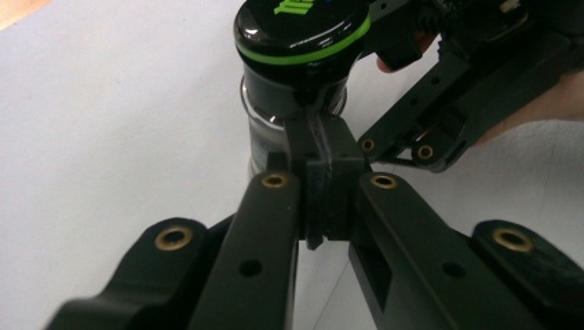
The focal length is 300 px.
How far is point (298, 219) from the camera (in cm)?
6.7
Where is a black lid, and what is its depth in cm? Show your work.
Location: (291, 32)
Edge pixels: (234, 32), (365, 32)
Apparent size = 365 − 234 = 131 px
Physical size ≈ 3.8 cm
Depth = focal length × physical size / apparent size = 300 × 3.8 / 131 = 8.7 cm
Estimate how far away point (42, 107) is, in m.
0.196
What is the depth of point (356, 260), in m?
0.086
